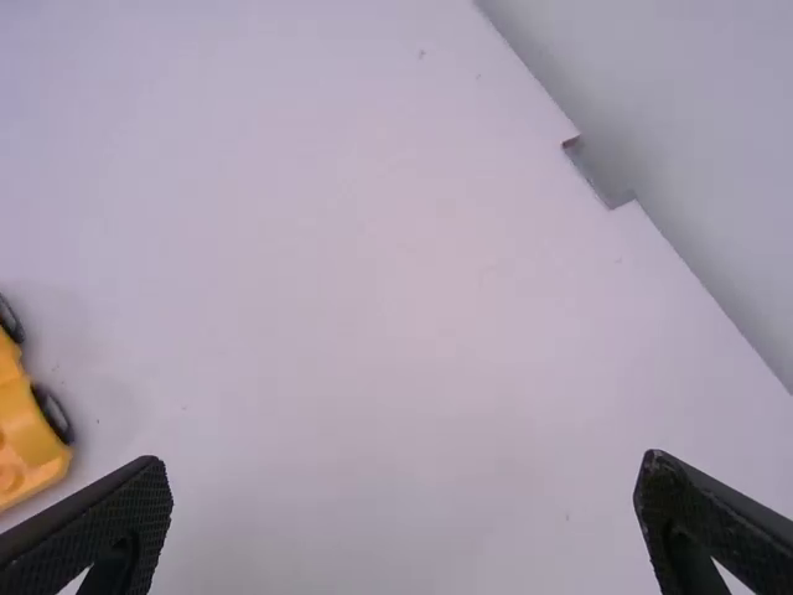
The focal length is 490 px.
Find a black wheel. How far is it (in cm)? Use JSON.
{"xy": [51, 408], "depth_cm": 18.7}
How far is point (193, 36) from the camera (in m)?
0.306
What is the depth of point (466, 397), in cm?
26.0
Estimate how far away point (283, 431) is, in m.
0.225
